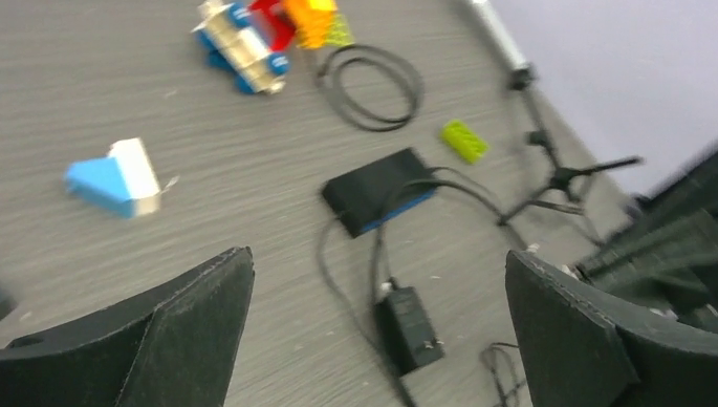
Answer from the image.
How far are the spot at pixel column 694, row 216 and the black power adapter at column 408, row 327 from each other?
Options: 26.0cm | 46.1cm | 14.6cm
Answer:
26.0cm
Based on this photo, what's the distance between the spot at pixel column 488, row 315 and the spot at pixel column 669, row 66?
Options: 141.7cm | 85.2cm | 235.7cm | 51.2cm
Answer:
51.2cm
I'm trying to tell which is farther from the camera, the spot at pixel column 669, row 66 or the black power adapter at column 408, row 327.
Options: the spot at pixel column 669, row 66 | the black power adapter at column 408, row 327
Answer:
the spot at pixel column 669, row 66
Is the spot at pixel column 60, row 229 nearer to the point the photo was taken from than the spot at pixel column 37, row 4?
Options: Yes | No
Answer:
Yes
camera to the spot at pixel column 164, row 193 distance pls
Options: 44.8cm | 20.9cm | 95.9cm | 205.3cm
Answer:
44.8cm
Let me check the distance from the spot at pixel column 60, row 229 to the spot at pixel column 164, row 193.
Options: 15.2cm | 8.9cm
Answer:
8.9cm
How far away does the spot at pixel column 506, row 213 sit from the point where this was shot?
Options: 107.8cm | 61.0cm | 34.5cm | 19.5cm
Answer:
61.0cm
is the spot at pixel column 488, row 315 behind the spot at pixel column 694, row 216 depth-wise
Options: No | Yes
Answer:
Yes
